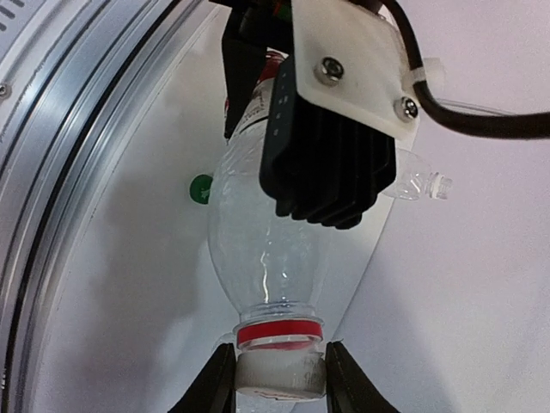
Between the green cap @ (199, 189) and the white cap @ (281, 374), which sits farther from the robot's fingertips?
the green cap

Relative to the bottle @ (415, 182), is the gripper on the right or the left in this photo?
left

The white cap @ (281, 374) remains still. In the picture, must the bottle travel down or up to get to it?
down

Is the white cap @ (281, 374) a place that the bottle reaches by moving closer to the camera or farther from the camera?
closer

